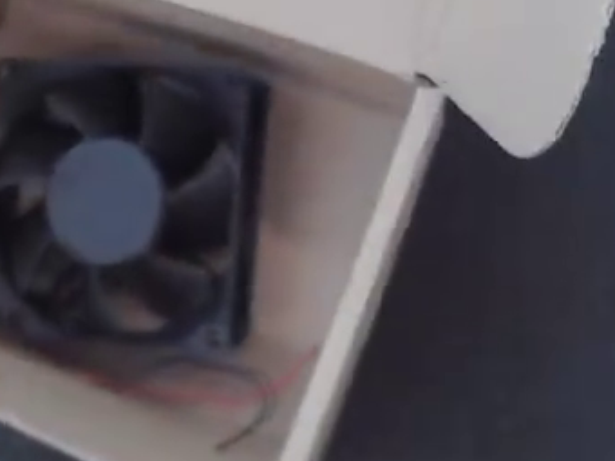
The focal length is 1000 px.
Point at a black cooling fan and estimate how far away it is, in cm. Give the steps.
Location: (114, 208)
Opposite edges: (112, 339), (128, 65)
Span in the image = √((128 - 112)² + (339 - 65)²) = 274 px
Real span ≈ 9.3 cm
Distance = focal length × real span / span in the image = 1000 × 9.3 / 274 = 33.9 cm
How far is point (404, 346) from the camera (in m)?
0.336
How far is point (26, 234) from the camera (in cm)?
32.7
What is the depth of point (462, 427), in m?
0.332
